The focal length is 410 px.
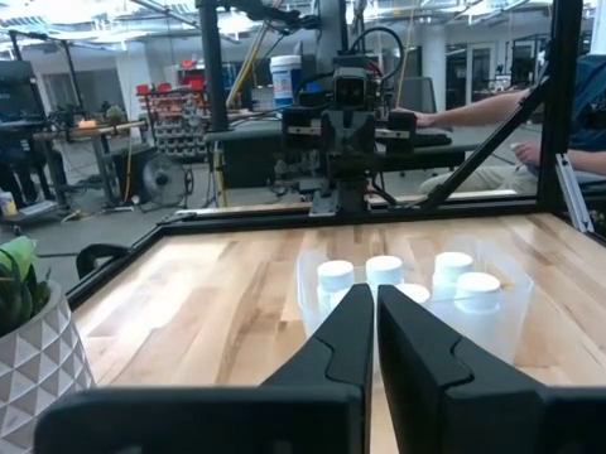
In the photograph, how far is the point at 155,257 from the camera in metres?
0.601

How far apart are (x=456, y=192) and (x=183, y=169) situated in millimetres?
3162

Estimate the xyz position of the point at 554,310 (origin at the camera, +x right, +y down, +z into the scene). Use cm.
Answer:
(24.1, 8.0, 36.9)

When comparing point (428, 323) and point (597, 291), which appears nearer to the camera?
point (428, 323)

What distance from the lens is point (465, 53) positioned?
3.345 meters

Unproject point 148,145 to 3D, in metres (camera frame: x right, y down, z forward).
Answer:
(-1.329, -0.705, 3.666)

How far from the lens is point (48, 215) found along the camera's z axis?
3.458 m

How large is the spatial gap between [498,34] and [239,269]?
363.5 cm

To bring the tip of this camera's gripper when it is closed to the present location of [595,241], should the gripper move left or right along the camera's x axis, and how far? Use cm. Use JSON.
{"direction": "right", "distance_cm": 37.2}

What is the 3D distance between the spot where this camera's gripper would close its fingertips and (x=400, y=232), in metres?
0.516

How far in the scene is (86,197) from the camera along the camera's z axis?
381.2 centimetres

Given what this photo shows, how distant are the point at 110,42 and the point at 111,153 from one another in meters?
1.020

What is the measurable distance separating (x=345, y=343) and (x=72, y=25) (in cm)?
447.4

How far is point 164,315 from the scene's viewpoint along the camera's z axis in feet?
1.447

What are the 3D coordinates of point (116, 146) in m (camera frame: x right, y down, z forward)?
(-1.675, -0.726, 3.851)

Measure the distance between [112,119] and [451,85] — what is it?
9.808 ft

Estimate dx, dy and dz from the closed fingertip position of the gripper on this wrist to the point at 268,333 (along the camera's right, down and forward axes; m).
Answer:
(-0.051, 0.081, 0.283)

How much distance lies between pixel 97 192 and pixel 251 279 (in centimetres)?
384.0

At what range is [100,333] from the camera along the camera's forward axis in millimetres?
425

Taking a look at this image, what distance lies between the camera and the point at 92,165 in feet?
12.684

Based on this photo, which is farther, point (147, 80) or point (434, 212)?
point (147, 80)

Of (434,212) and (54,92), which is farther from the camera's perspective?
(54,92)

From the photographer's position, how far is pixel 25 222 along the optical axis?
334.0cm

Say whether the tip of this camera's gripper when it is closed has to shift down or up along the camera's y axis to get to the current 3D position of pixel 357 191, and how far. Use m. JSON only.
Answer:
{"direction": "up", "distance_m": 0.079}

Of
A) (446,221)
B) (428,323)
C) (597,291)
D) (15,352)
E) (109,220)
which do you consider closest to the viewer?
(428,323)

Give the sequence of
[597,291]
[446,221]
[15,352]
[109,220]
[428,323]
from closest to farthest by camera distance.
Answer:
[428,323], [15,352], [597,291], [446,221], [109,220]

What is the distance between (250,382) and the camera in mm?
333
